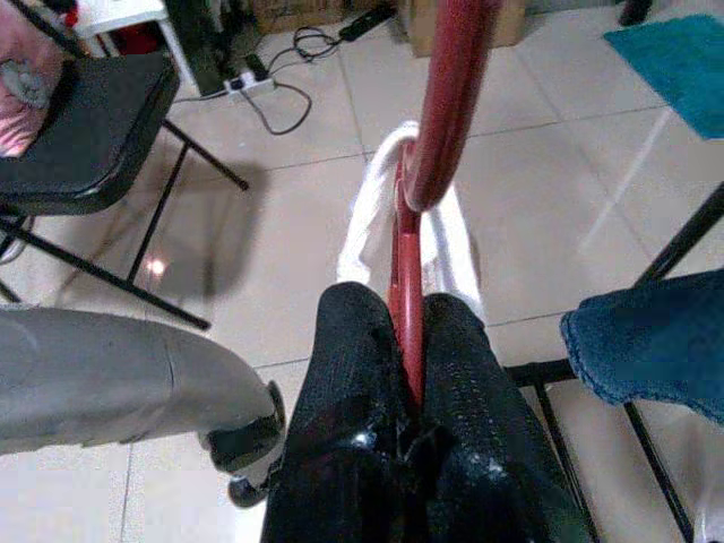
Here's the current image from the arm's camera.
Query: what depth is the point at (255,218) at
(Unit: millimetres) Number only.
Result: 1147
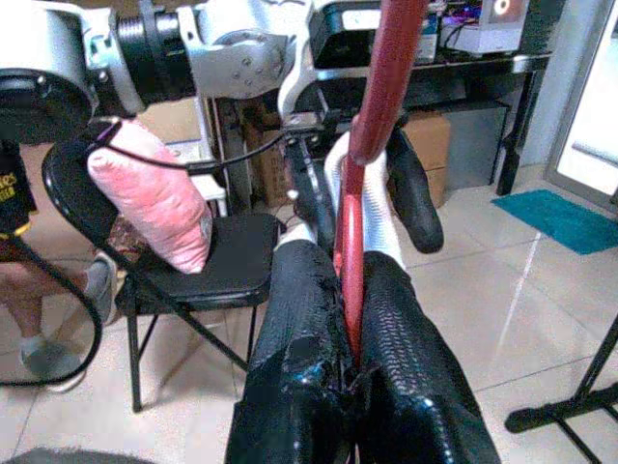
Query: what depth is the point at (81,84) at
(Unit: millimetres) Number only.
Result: 245
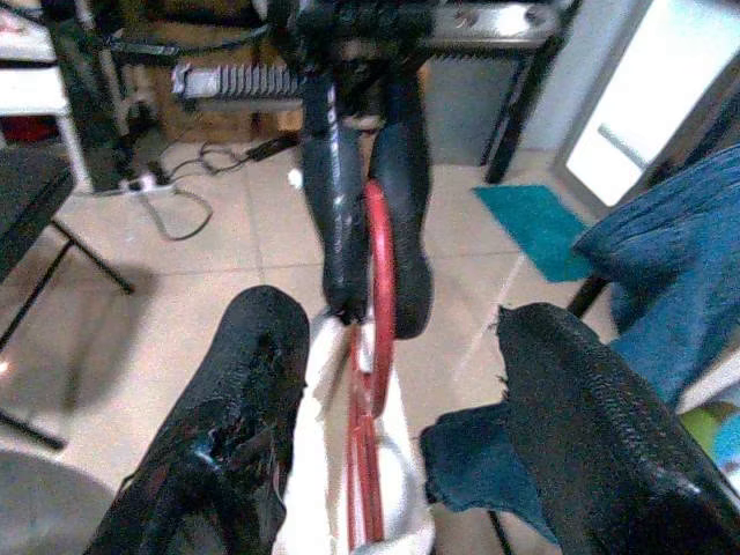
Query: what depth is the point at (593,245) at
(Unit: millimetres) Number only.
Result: 382
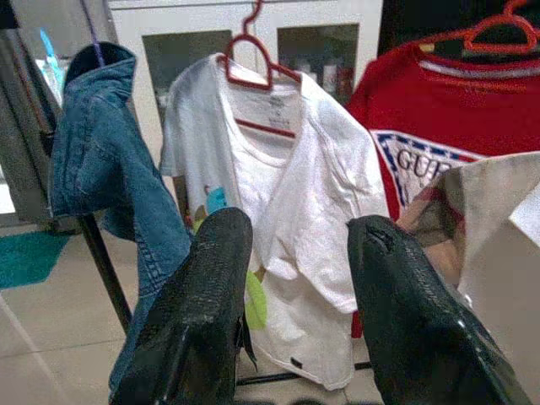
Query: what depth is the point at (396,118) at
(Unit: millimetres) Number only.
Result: 539
